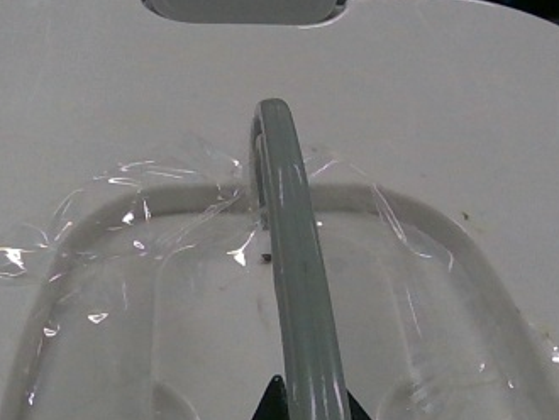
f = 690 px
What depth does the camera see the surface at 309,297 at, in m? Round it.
About 0.08 m.
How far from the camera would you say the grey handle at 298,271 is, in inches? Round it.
About 3 in.
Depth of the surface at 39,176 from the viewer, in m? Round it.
About 0.16 m.
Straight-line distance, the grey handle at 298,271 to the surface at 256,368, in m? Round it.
About 0.05 m.
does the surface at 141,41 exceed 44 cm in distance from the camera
Nope.
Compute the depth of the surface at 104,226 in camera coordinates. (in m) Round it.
About 0.15 m.
